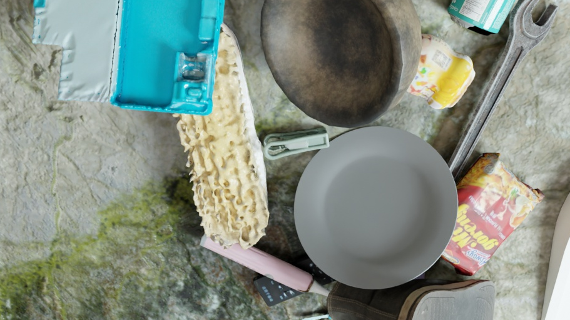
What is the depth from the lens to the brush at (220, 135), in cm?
63.2
